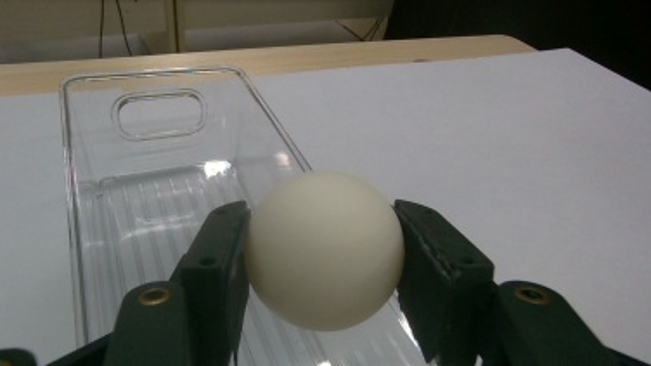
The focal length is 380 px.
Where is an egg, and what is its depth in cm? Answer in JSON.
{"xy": [322, 248], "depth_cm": 6.9}
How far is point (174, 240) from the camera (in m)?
0.226
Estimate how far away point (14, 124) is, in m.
0.277
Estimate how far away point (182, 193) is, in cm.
25.1
